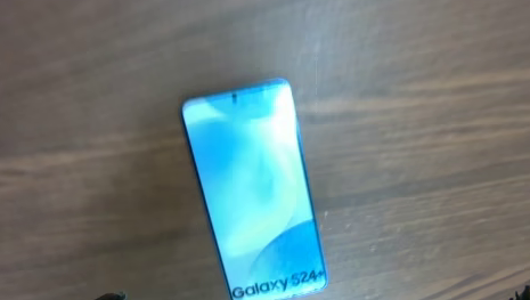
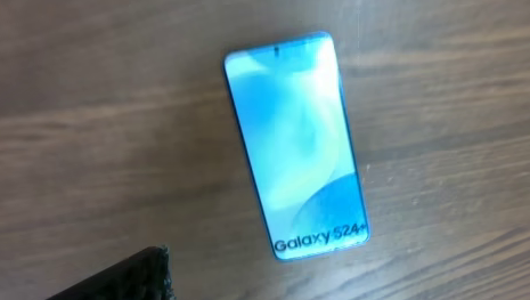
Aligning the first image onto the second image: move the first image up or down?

up

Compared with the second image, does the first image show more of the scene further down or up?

up

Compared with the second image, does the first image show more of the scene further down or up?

up

